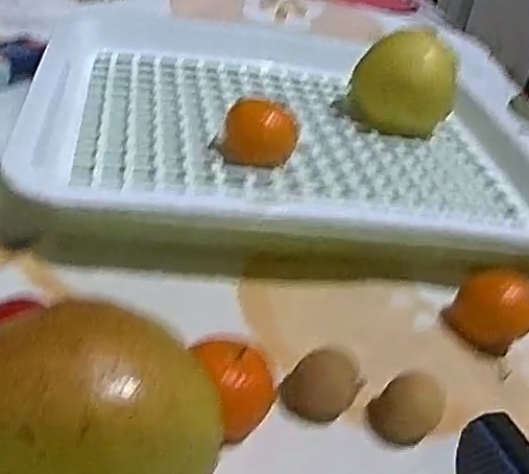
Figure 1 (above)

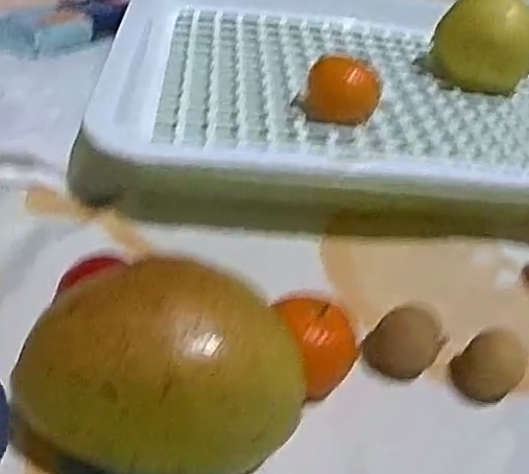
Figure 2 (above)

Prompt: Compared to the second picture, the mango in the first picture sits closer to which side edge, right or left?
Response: left

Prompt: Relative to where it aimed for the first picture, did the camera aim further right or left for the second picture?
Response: left

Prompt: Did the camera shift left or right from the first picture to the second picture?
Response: left

